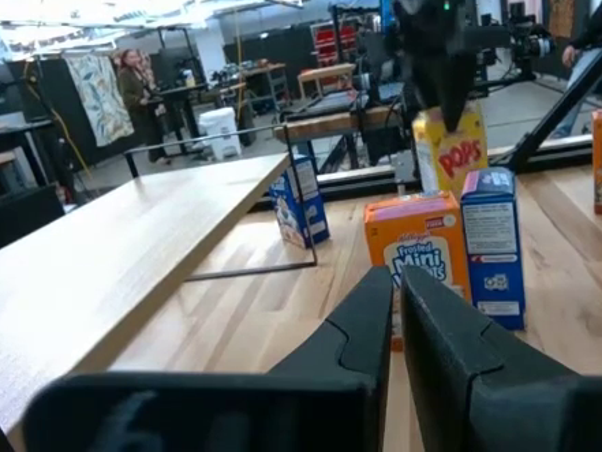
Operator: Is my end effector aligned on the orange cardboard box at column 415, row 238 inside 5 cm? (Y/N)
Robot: N
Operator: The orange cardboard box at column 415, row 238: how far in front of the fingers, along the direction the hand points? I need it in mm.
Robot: 216 mm
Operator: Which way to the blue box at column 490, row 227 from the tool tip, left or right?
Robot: right
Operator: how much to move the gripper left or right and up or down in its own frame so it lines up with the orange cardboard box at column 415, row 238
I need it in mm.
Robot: 32 mm right, 81 mm down
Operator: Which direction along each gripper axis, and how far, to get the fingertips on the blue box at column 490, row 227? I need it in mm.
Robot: 90 mm right, 74 mm down, 220 mm forward
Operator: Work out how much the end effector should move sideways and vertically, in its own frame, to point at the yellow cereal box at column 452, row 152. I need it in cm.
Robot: 9.7 cm right, 5.7 cm down
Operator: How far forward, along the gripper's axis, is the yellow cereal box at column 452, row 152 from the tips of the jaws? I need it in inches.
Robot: 16.2 in
